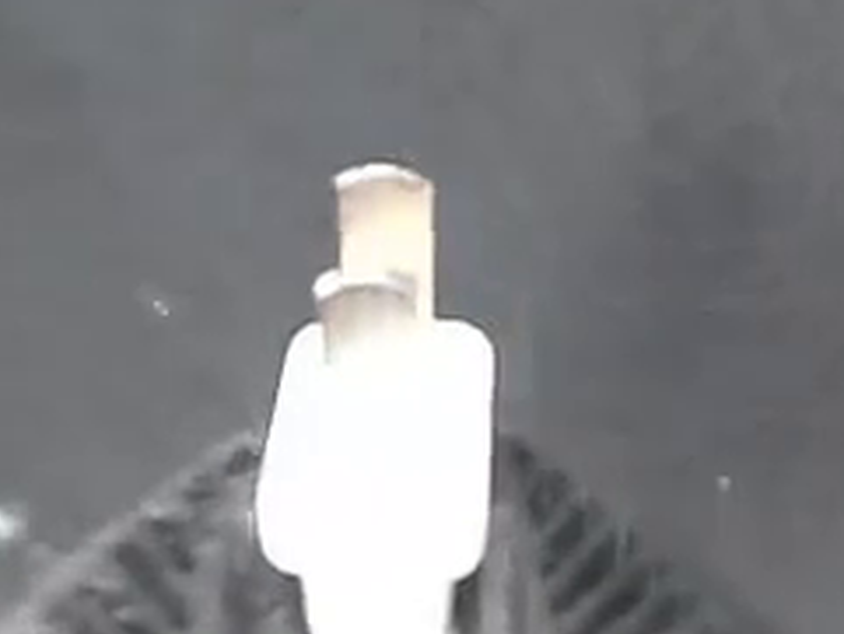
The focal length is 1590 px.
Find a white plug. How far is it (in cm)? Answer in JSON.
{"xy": [379, 443], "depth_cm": 11.2}
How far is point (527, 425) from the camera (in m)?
0.164
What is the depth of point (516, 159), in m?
0.155
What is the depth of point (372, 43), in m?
0.151
